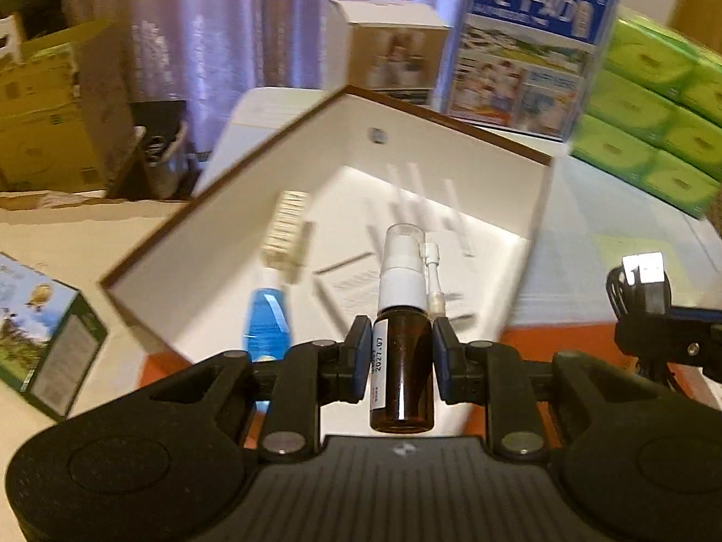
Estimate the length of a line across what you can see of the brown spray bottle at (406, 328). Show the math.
Physical span: about 2.1 cm
Edges: (373, 328), (431, 328)
Apparent span = 431 - 373 = 58 px
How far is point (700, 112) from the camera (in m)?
0.466
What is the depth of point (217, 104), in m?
1.499
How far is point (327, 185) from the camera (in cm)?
48.9
